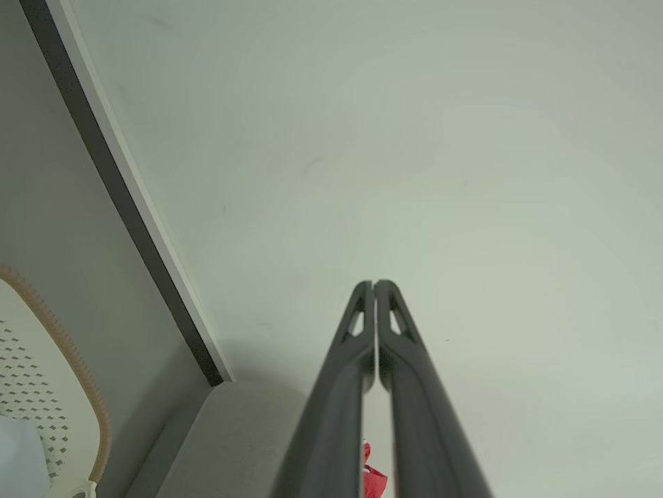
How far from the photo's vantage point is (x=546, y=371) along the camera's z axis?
2.359 ft

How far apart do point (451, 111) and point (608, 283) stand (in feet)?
1.484

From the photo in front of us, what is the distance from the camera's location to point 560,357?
0.692 m

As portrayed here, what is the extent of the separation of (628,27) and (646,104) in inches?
4.32

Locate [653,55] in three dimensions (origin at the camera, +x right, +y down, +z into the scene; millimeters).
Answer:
(432, -263, 404)

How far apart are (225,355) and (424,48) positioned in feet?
2.477

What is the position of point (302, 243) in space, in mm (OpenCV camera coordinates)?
(-51, -9, 639)

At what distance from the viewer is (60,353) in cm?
38.4

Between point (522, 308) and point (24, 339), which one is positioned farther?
point (522, 308)

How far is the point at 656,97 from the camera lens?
426 mm

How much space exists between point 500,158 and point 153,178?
577mm

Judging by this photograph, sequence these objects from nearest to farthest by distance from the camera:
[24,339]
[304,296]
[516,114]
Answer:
[24,339] → [516,114] → [304,296]

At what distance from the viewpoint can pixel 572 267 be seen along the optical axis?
1.897 ft

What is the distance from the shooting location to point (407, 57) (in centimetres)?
46.1

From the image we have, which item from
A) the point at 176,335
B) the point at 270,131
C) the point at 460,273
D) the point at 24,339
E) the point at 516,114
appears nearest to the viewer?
the point at 24,339

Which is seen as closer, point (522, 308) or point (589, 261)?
point (589, 261)

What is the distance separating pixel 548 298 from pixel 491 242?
0.601 feet

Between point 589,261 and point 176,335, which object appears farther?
point 176,335

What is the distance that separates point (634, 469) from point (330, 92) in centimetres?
133.2

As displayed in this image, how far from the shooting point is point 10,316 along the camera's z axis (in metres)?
0.355

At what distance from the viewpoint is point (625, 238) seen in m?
0.535

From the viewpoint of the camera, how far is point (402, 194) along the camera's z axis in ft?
1.841

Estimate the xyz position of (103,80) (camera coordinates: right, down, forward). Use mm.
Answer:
(-340, -252, 541)
